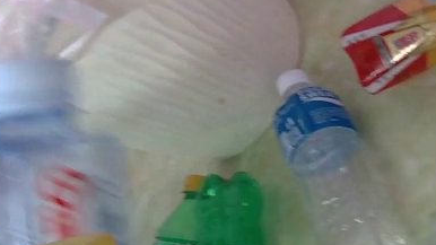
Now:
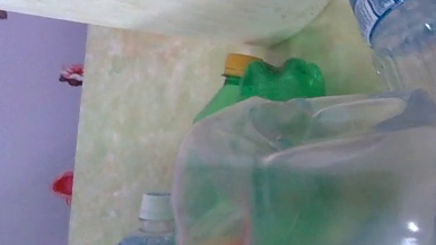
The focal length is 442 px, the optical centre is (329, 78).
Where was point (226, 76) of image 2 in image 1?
[185, 192]
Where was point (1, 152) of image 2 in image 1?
out of view
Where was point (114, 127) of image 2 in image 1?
out of view
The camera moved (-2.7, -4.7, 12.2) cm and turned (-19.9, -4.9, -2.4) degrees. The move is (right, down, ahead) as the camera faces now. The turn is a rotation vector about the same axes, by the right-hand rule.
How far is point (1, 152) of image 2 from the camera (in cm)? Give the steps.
Match in image 1: out of view, so can't triangulate
Depth by eye: about 62.7 cm
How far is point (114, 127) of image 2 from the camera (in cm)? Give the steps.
Match in image 1: out of view, so can't triangulate
Depth by eye: about 55.9 cm
